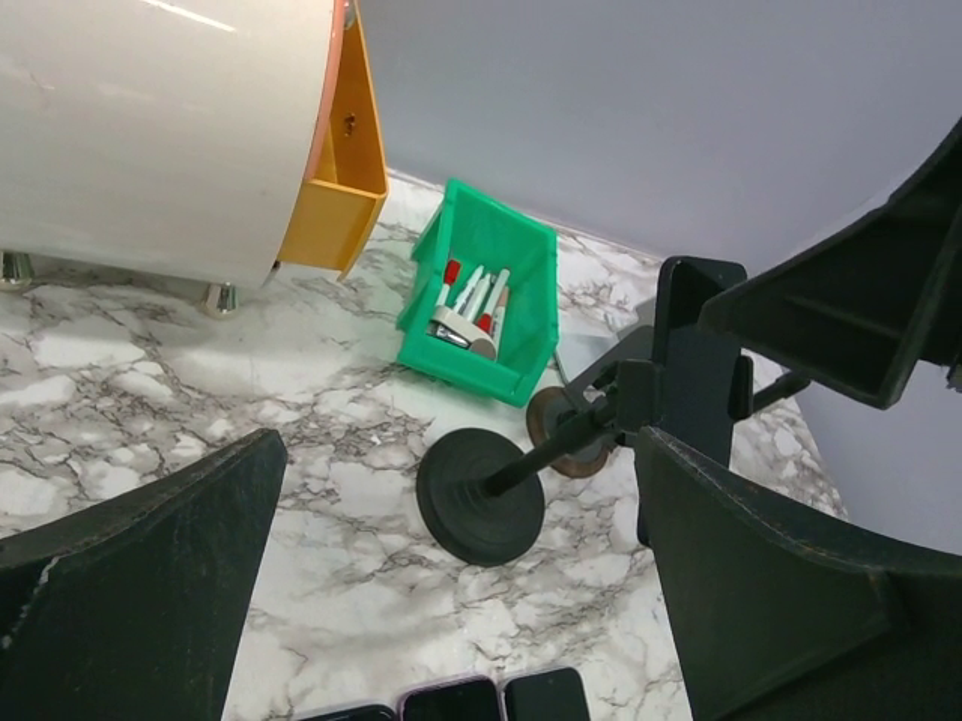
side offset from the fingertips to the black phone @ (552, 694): right 54 millimetres
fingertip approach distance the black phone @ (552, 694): 7 millimetres
